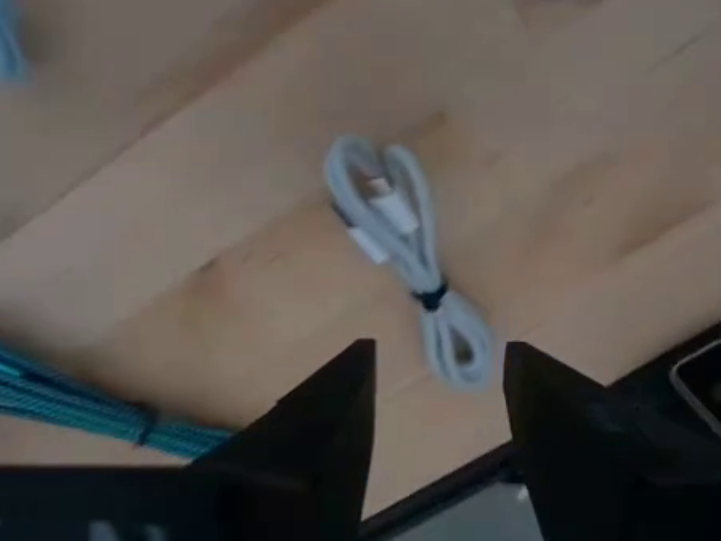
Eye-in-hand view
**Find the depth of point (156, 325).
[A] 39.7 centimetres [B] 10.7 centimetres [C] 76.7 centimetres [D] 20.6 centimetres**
D

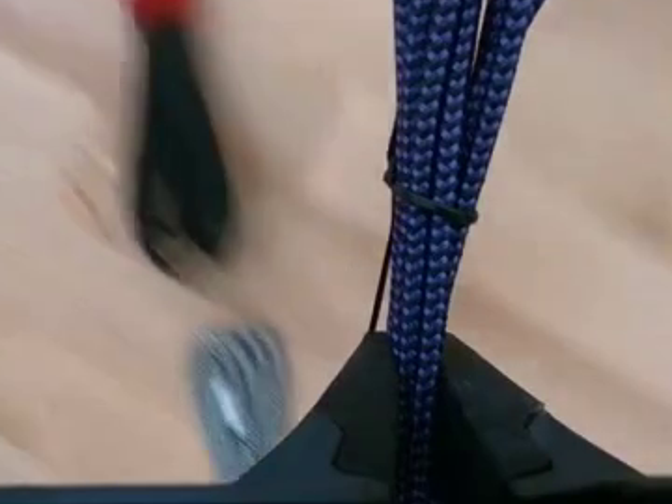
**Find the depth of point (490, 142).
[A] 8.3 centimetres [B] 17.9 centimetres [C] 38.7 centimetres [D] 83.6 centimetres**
A

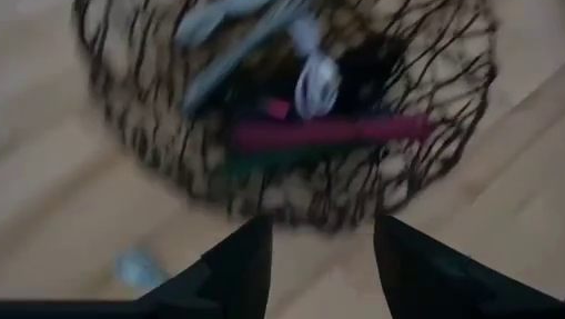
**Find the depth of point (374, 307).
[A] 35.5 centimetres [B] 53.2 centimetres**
A

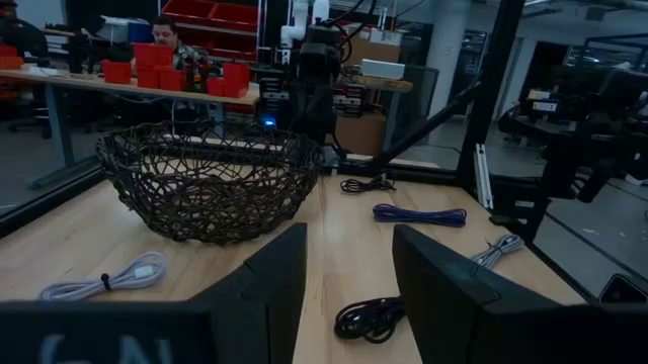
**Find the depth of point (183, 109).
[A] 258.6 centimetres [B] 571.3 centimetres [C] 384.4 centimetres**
A

